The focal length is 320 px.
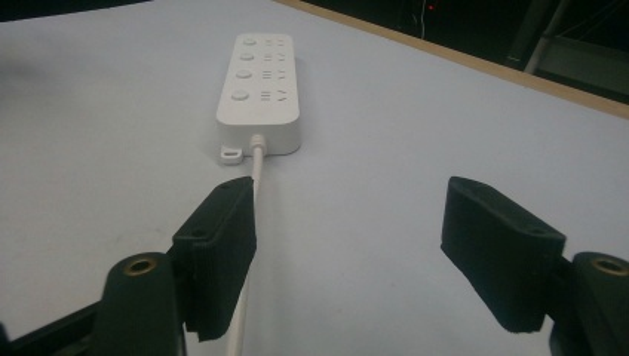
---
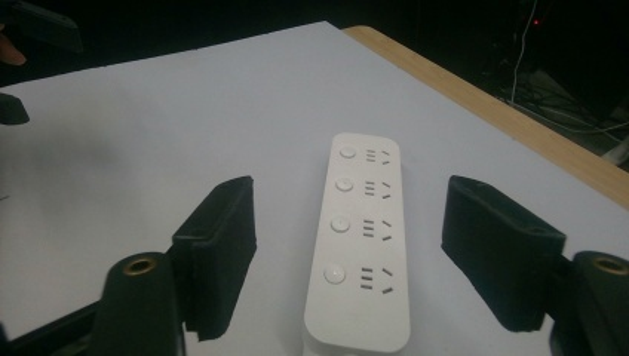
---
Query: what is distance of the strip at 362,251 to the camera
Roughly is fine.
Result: approximately 9 inches
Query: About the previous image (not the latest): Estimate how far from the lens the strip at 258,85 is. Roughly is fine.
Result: approximately 12 inches
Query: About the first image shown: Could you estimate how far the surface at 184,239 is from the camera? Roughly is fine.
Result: approximately 3 inches
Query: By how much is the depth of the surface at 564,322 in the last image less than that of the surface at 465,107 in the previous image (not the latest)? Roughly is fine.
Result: 12 inches
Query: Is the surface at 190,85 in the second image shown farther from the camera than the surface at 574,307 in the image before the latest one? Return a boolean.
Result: true
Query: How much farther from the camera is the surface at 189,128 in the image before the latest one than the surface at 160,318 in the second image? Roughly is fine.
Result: 10 inches
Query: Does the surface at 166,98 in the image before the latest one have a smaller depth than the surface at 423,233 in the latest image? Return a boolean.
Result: false
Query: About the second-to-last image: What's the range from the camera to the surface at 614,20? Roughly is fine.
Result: approximately 53 inches
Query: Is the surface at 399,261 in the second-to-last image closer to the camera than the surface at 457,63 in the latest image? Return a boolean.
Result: true
